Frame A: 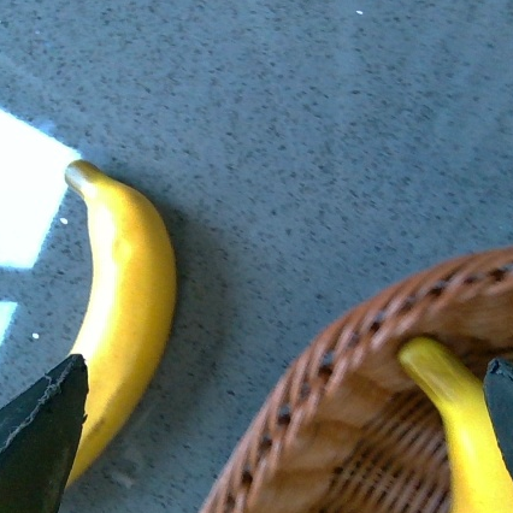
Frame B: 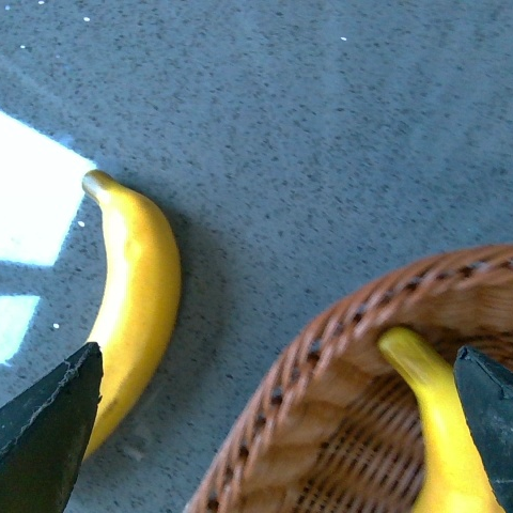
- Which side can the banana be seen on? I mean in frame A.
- Left
